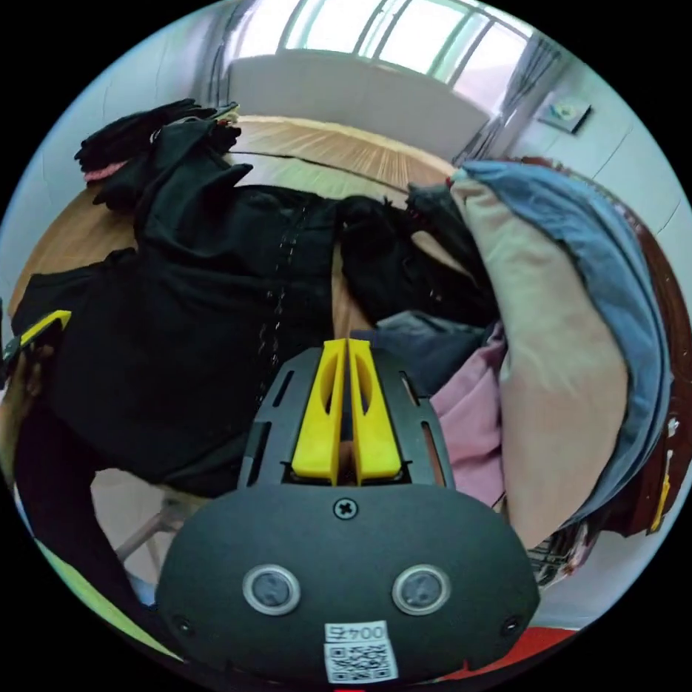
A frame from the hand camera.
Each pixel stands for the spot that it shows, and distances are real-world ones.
distance the point at 356,235 to the point at 497,218 - 0.239m
the point at 280,334 camera depth - 0.213m
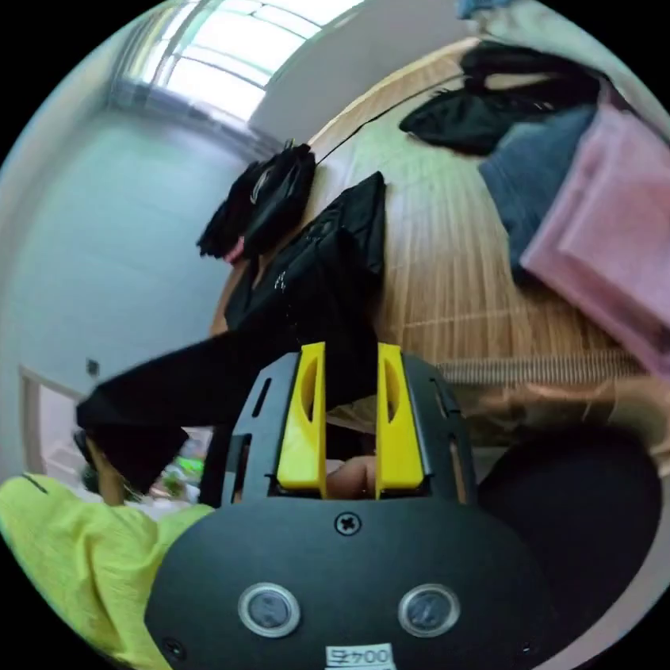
distance the point at 168,266 to the point at 366,251 - 1.869m
the point at 193,337 camera depth - 1.566m
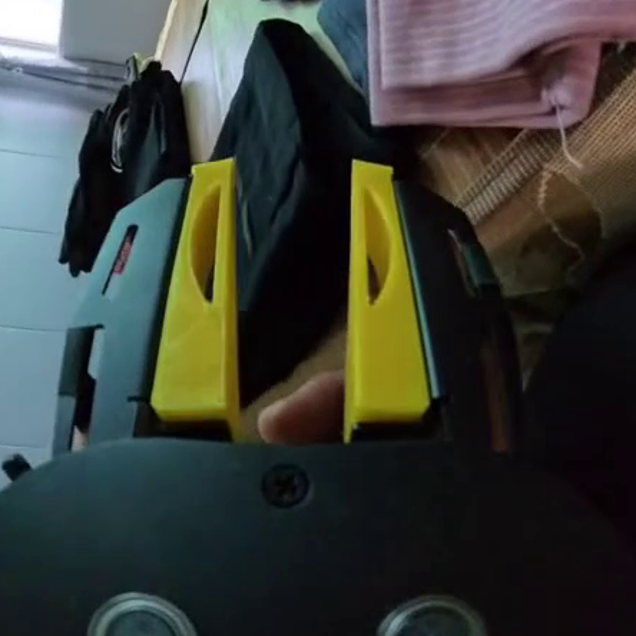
distance the point at 40,420 to the point at 89,68 - 1.996m
the point at 483,13 camera depth - 0.098m
